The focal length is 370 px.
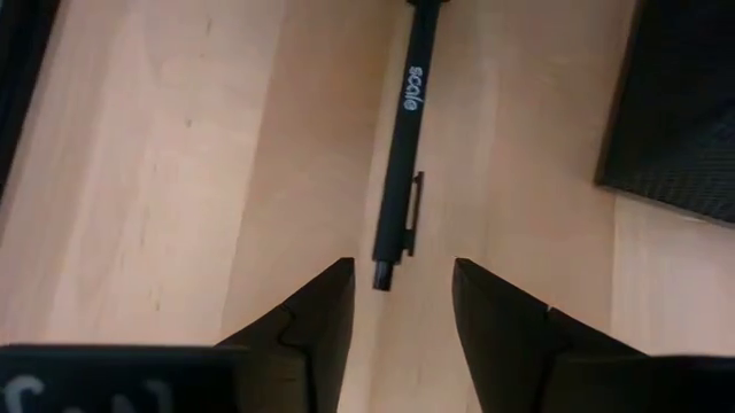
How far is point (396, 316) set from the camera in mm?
137

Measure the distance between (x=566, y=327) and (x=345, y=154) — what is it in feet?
0.339

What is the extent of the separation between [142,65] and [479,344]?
170 millimetres

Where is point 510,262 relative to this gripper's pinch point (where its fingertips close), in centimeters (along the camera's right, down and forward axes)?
(4.2, 0.0, 2.9)

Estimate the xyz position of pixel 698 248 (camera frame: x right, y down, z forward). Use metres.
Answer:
(0.121, 0.014, 0.136)

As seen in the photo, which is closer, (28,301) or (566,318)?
(566,318)

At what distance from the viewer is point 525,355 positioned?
0.212ft

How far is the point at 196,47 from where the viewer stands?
0.158 m

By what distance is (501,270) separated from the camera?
138 millimetres

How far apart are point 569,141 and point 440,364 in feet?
0.323

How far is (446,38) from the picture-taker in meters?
0.154

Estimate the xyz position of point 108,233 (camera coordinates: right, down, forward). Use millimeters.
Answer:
(-104, 9, 146)

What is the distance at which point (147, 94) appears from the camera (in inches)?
6.11

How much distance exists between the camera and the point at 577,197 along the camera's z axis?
0.462 feet

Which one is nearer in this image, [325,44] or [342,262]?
[342,262]

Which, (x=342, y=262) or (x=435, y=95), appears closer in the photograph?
(x=342, y=262)

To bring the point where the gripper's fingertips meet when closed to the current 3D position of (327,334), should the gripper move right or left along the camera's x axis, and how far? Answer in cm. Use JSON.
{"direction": "left", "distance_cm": 1.8}

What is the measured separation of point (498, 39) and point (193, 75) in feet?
0.422

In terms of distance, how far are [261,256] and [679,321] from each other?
0.155 meters

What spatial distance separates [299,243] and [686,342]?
14.4 cm

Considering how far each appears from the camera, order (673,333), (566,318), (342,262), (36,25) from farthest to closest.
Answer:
(36,25), (673,333), (342,262), (566,318)

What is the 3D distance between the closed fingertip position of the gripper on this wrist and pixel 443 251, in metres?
0.035

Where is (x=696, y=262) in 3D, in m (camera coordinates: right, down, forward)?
(0.119, 0.019, 0.135)

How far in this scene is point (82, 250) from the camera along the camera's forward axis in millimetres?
146

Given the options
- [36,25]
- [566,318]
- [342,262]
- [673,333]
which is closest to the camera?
[566,318]

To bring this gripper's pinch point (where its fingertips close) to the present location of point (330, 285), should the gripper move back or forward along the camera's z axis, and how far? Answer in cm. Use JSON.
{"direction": "back", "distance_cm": 2.7}

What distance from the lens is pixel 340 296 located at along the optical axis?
0.077 meters
